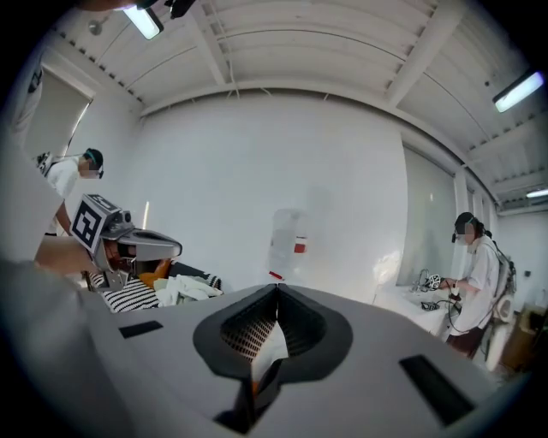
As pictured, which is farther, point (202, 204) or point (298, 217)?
point (202, 204)

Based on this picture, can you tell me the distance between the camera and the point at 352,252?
977 mm

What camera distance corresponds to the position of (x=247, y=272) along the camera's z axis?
1031 millimetres

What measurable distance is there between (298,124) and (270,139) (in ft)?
1.08

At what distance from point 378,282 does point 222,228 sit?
4.915ft

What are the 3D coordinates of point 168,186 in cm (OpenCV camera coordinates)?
(-120.9, -37.6, 117.1)

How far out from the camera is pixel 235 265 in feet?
3.42

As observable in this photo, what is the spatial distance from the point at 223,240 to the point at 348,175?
124.7cm

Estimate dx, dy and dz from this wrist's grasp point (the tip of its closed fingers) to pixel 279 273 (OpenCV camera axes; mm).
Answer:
(25, 282, 667)

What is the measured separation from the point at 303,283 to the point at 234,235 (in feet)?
2.31

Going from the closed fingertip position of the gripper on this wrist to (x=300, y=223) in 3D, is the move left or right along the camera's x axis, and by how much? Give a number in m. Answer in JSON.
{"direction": "right", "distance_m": 0.161}

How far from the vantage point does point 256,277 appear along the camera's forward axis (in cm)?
102.0

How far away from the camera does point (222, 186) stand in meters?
1.11

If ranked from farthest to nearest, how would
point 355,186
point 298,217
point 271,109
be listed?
point 271,109, point 355,186, point 298,217

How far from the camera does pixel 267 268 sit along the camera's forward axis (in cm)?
83.0

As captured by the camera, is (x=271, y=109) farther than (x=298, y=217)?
Yes

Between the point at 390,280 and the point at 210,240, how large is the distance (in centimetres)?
171.3

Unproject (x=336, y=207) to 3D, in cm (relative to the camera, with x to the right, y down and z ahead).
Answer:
(50.1, -10.2, 101.7)

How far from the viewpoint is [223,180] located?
1112 mm

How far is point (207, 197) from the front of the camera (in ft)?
3.65

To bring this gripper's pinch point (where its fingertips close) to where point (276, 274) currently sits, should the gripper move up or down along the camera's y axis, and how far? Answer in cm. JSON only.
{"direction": "down", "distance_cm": 29.1}

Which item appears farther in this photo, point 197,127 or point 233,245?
point 197,127

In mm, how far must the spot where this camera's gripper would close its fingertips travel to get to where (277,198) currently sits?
980

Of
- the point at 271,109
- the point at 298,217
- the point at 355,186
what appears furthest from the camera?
the point at 271,109

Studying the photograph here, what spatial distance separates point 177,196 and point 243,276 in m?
1.05

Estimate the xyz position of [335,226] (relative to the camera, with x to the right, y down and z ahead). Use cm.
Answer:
(47.9, 5.4, 100.7)

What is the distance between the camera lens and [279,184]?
1067 millimetres
